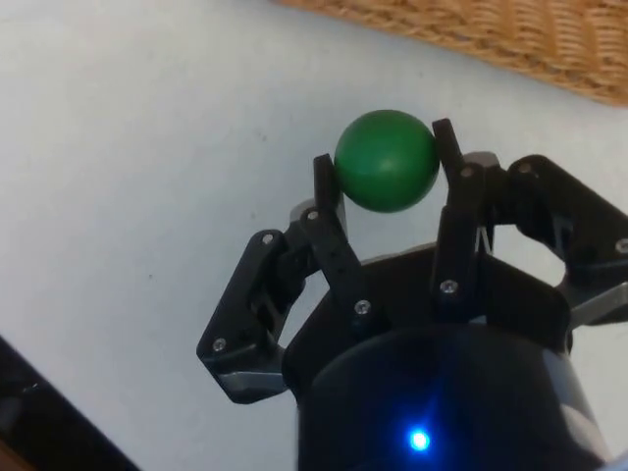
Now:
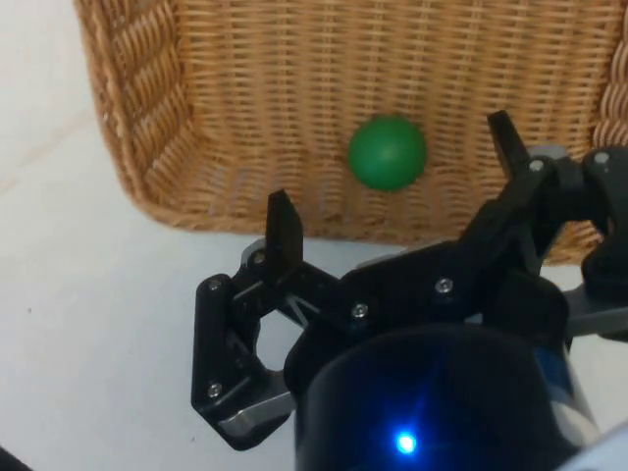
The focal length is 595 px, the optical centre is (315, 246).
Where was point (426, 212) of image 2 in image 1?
[498, 22]
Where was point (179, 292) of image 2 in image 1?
[174, 92]
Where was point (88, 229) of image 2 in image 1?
out of view
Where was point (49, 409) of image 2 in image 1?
out of view
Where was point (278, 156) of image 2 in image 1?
out of view
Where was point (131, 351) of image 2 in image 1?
[103, 158]
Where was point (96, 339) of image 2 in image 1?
[63, 135]
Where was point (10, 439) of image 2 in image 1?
out of view
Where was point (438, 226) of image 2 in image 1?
[510, 38]
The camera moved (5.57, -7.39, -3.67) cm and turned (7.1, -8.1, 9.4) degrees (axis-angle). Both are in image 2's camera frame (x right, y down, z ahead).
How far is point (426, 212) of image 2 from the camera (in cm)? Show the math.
Same point in image 1: (498, 22)
Lens distortion: small
With the camera's turn undone = (498, 22) rotated by (-7.1, 8.1, -9.4) degrees = (550, 60)
Shift in y = 60 - 212 = -152 px
Pixels from centre = 60 - 246 = -186 px
Depth = (focal length * move down - pixels from centre * move ahead) / shift = (595 * (-7.39) - (-186) * (-3.67)) / (-152) = (-4397.05 - 682.62) / (-152) = -5079.67 / (-152) = 33.4 cm
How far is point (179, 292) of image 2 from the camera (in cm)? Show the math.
Same point in image 1: (174, 92)
Lens distortion: small
With the camera's turn undone = (174, 92) rotated by (-7.1, 8.1, -9.4) degrees = (246, 188)
Shift in y = 188 - 292 = -104 px
Pixels from centre = 188 - 246 = -58 px
Depth = (focal length * move down - pixels from centre * move ahead) / shift = (595 * (-7.39) - (-58) * (-3.67)) / (-104) = (-4397.05 - 212.86) / (-104) = -4609.91 / (-104) = 44.3 cm
